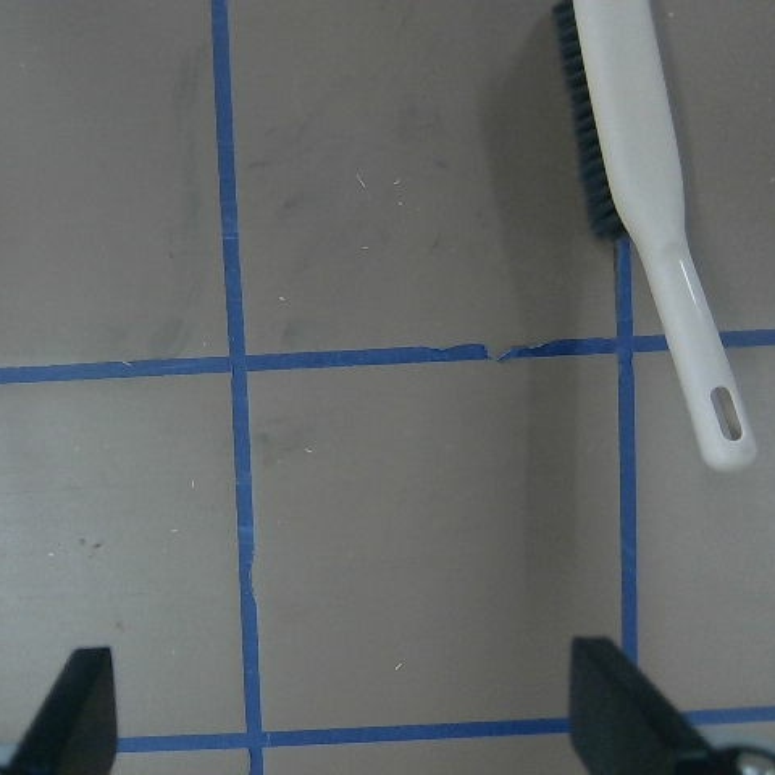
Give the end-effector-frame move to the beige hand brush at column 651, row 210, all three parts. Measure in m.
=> 0.183 m right / 0.128 m up / 0.254 m forward
